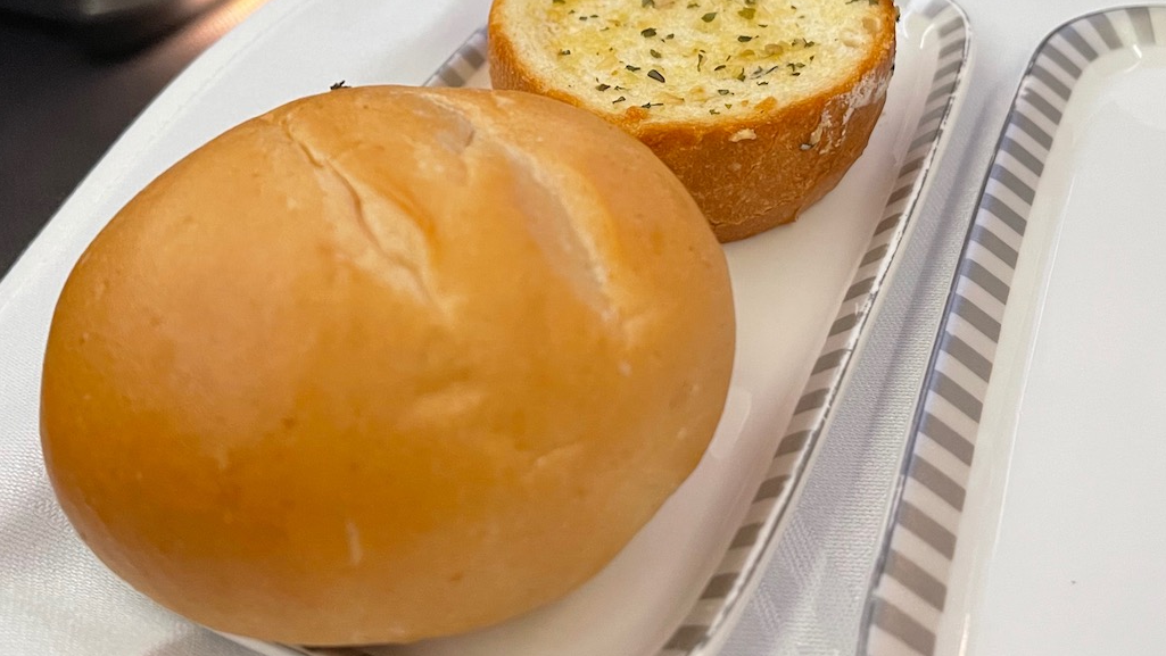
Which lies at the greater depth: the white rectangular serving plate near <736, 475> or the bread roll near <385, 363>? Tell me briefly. Farther: the white rectangular serving plate
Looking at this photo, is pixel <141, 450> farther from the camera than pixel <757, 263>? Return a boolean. false
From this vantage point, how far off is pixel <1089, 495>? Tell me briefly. It's roughly 26.3 cm from the lens.
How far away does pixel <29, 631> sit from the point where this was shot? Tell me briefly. Maybe 25.6 cm.
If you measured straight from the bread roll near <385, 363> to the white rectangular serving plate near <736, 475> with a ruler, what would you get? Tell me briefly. The distance is about 7.5 cm.
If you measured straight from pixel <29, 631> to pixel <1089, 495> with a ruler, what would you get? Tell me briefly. 17.9 cm or so.
